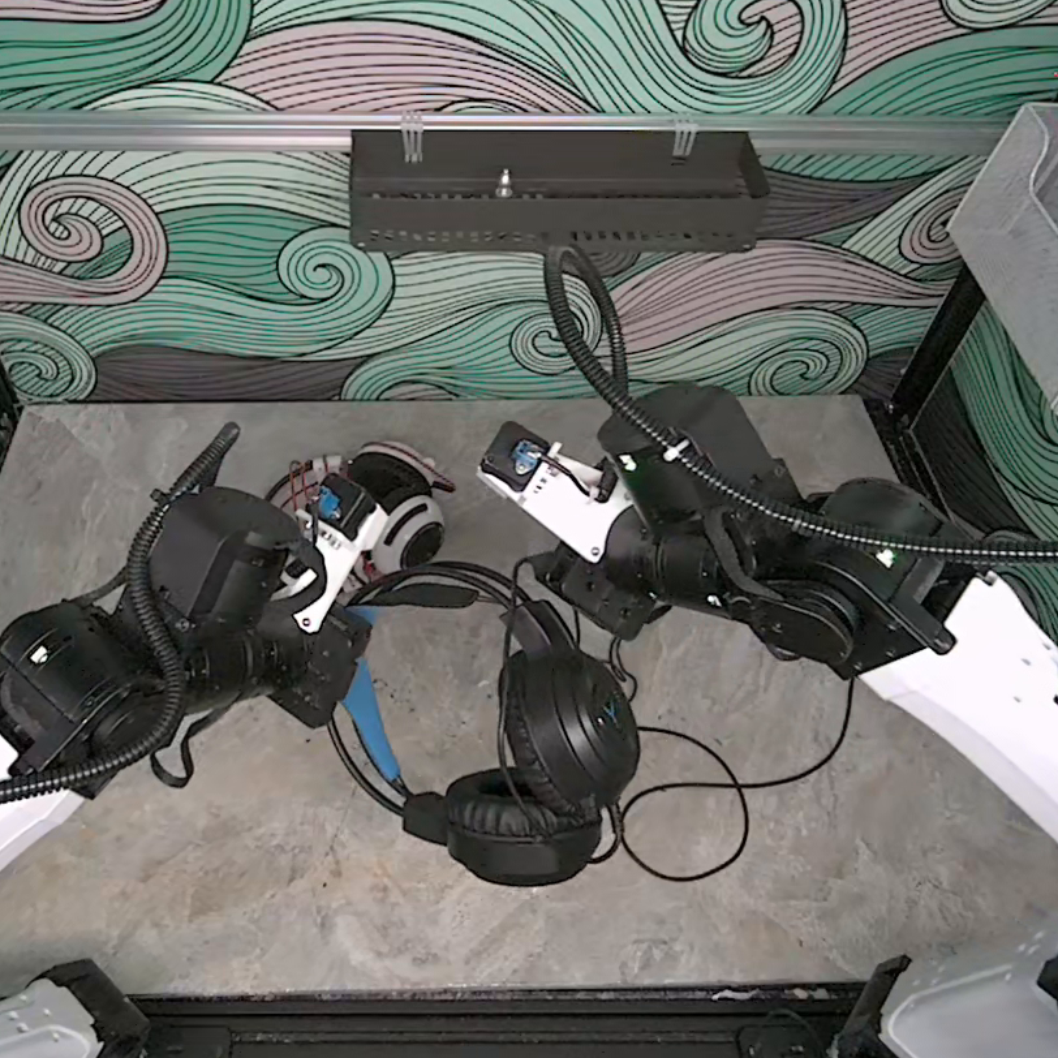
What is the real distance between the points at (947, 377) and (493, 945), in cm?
90.3
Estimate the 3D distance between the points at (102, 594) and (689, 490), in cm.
30.8
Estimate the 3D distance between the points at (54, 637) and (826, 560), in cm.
35.8
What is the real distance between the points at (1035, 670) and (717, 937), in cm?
51.8
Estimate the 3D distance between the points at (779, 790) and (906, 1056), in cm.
29.7
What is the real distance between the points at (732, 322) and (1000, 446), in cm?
33.7
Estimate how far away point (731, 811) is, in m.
0.90
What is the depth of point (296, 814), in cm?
89.1
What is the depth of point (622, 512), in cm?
57.2
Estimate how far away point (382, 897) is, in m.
0.84
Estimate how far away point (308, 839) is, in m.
0.88
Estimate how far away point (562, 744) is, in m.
0.54
